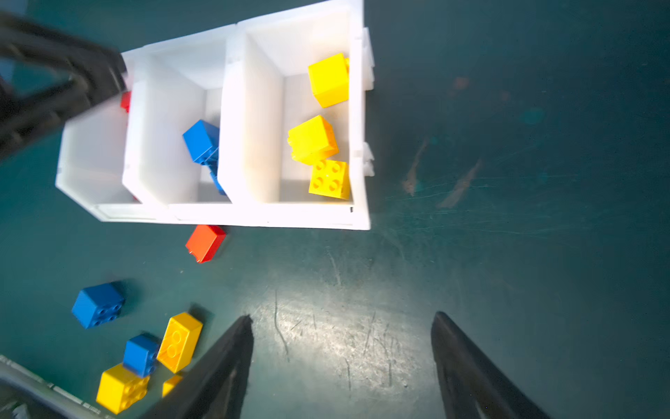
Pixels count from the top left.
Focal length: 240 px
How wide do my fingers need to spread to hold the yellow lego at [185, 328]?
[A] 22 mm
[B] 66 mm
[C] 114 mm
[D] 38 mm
D
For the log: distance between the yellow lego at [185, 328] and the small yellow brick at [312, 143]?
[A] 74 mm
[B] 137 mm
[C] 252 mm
C
